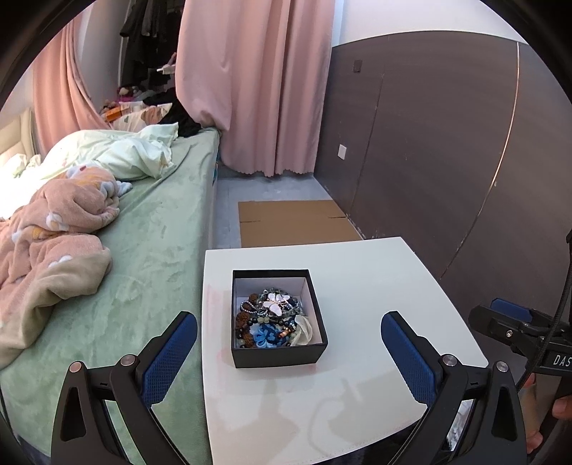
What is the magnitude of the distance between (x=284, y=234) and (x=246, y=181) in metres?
0.72

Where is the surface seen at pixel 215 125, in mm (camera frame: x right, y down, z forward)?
(-477, -817, 1232)

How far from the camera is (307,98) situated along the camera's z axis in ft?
4.24

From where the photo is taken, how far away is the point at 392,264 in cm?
40.3

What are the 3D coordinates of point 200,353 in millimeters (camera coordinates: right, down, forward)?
(-112, 134, 246)

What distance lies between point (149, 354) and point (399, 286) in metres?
0.39

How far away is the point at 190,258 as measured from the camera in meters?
0.37

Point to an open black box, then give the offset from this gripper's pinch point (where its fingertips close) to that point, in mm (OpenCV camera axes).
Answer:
(279, 352), offset (-8, 72, 80)

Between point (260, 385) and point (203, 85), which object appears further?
point (203, 85)

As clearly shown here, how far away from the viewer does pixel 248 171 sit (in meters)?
1.62

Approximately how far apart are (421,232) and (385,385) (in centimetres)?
73.3

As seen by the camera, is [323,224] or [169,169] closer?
[169,169]

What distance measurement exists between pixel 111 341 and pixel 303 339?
0.887 feet

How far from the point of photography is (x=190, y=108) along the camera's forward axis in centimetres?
103.8

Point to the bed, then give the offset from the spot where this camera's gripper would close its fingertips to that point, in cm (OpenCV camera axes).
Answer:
[154, 250], offset (-25.5, -3.2, 23.6)

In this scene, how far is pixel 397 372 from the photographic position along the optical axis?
0.24 meters

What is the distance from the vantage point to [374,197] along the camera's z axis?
1.07 meters

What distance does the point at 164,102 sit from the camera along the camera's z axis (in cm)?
122.4

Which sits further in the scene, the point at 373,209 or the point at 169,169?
the point at 373,209

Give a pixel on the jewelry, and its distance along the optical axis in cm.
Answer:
(273,316), 26.6 cm
